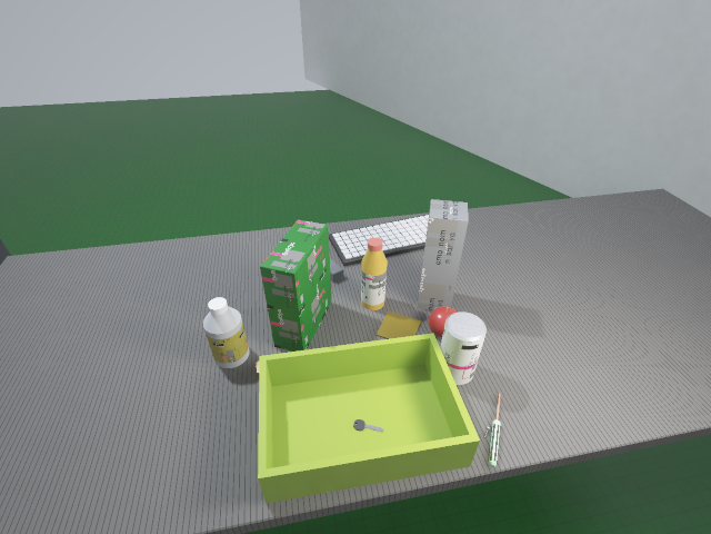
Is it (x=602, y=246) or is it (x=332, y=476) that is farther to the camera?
(x=602, y=246)

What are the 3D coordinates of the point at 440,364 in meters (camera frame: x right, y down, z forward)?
(0.138, 0.158, 0.663)

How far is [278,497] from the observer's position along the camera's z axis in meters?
0.56

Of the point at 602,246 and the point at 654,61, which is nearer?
the point at 602,246

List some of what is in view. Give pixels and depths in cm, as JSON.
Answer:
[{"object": "tile", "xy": [398, 326], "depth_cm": 82.6}, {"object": "box", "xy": [298, 285], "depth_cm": 67.4}, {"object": "can", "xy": [462, 345], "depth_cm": 65.2}, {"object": "bottle", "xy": [226, 334], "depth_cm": 69.5}]

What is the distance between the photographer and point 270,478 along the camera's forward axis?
0.53 m

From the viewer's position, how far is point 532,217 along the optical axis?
116.0 centimetres

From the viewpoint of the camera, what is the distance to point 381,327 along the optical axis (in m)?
0.82

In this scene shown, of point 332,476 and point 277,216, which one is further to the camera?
point 277,216

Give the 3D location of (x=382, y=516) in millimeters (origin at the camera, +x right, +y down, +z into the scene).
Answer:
(82, 748, 1224)

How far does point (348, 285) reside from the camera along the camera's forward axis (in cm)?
92.9

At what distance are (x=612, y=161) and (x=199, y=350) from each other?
2626 mm

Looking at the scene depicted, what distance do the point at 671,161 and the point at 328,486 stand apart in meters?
2.56

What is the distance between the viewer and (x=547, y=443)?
2.089 feet

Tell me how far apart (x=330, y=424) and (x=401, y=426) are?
0.11m

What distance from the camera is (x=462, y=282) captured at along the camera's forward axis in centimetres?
93.9

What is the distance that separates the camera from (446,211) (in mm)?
744

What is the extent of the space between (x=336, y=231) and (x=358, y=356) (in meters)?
0.47
